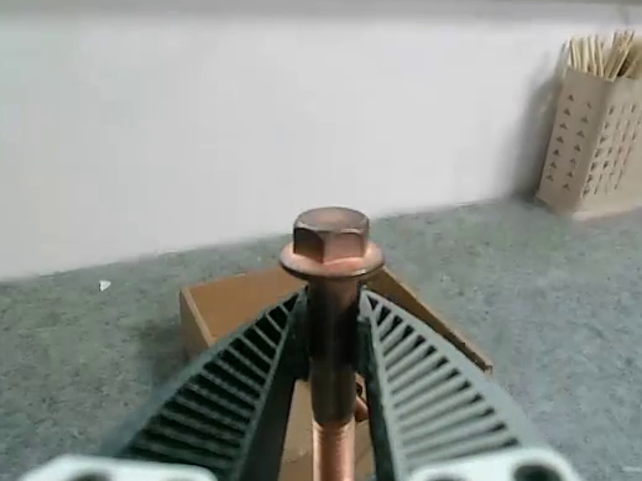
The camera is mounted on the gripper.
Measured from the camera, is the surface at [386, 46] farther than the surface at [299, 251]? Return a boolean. true
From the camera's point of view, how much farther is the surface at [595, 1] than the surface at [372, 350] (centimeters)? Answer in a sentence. The surface at [595, 1] sits 49.9 centimetres further back.
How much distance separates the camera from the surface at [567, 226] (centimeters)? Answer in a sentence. That's 62.5 centimetres.
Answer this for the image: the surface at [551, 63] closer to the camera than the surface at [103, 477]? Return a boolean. false
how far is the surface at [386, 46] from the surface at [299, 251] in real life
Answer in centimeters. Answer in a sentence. They're about 45.0 centimetres apart.
